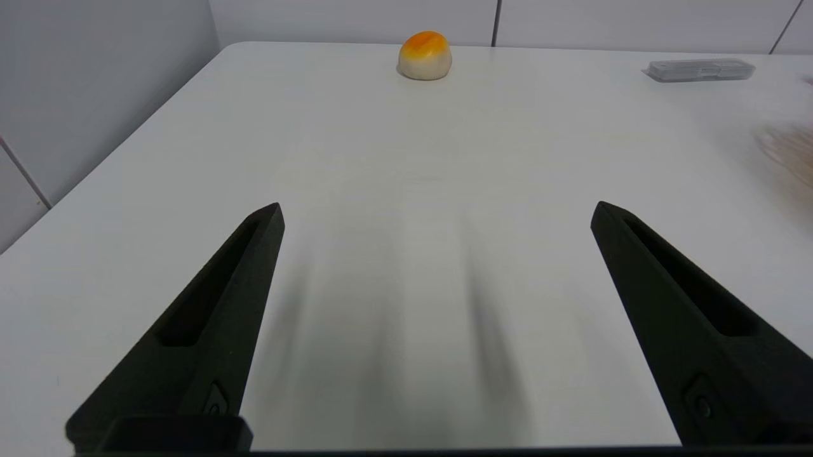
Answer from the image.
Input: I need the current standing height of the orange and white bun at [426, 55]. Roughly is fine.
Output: Its top is 0.04m up.
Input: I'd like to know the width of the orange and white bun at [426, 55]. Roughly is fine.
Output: About 0.06m across.
